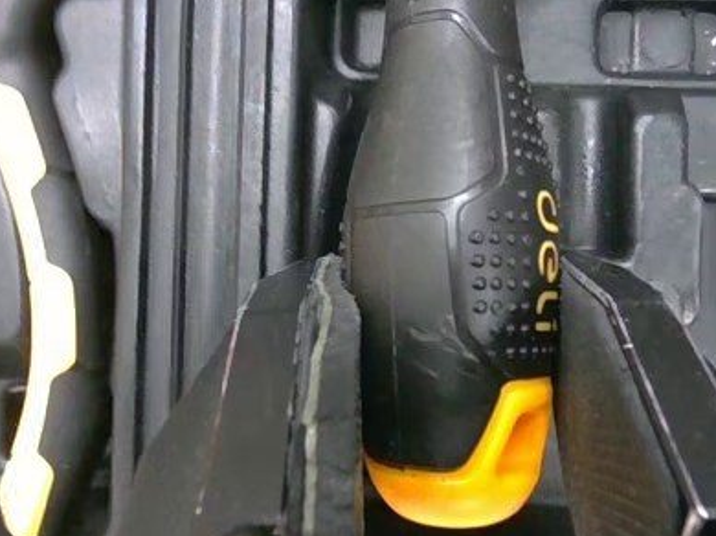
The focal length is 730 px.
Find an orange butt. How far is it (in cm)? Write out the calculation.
Pixel: (476, 483)
Endpoints: (395, 510), (550, 427)
Size in pixels = sqrt((550 - 395)^2 + (510 - 427)^2) = 176 px
Actual size ≈ 2.0 cm
Distance from the camera = focal length * actual size / size in pixels = 730 * 2.0 / 176 = 8.3 cm
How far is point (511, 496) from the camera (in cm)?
8.2
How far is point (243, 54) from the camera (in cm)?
10.3
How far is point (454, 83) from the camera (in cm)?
8.4
